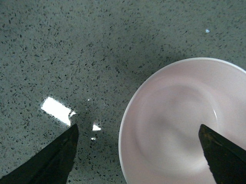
1. If I'm looking through this camera, how far away is point column 177, row 152, in millimeters?
Point column 177, row 152 sits about 143 mm away.
2. What depth does the camera see the bowl at column 173, row 122 at, in millimeters?
145 mm.
3. Please report the distance between the lens and point column 12, row 38. (Unit: millimeters)
Approximately 137 mm.
